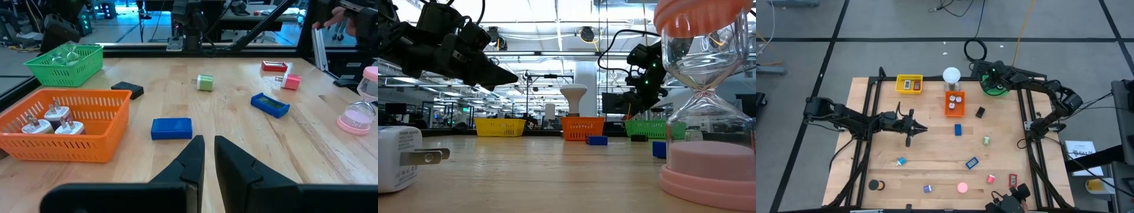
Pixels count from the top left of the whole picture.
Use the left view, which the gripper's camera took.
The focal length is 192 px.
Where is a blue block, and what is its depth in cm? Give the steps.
Pixel: (171, 128)
Edge pixels: (151, 129), (192, 128)
Apparent size = √((192 − 151)² + (129 − 128)²) = 41 px
True size ≈ 6.1 cm
Depth = focal length × true size / apparent size = 192 × 6.1 / 41 = 28.6 cm
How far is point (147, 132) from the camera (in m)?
0.304
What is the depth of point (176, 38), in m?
0.692
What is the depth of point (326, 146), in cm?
27.8
